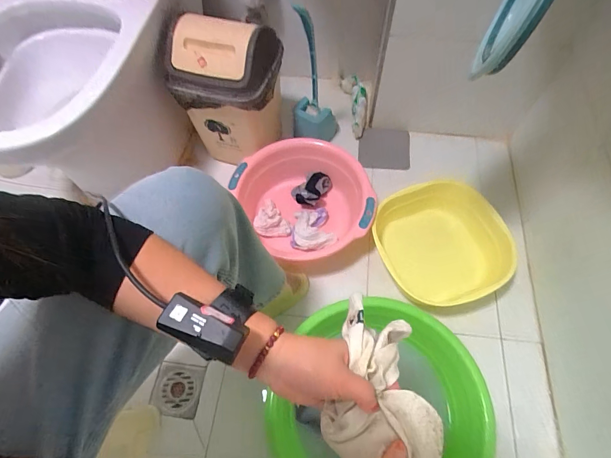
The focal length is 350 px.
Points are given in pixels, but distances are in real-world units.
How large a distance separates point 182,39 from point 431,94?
2.151ft

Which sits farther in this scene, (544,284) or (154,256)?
(544,284)

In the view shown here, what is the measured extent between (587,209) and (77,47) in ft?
4.00

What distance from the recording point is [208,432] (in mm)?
711

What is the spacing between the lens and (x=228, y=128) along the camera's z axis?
34.35 inches

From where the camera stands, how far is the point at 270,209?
91.6 centimetres

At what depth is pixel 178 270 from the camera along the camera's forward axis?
33.7 centimetres

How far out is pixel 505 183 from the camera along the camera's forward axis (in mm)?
994

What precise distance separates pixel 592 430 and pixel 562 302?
252mm

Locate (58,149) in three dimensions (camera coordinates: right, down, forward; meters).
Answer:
(-0.676, -0.219, 0.972)

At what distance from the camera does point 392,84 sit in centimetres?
97.2

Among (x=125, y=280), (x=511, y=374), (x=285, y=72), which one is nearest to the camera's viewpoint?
(x=125, y=280)

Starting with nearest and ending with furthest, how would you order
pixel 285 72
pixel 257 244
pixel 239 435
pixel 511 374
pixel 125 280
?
1. pixel 125 280
2. pixel 257 244
3. pixel 239 435
4. pixel 511 374
5. pixel 285 72

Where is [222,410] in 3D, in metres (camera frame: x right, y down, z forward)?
(-0.172, 0.375, 0.721)

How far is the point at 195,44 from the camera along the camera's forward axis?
2.480 ft

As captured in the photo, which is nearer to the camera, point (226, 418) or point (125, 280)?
point (125, 280)

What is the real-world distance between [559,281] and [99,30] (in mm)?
1193

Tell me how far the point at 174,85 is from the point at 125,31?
168 millimetres

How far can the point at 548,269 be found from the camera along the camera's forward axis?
0.83 meters

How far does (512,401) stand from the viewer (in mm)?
733

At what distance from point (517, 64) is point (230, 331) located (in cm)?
99.0

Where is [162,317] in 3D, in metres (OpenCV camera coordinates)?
(-0.114, 0.071, 0.281)

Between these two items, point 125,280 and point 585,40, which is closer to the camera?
point 125,280
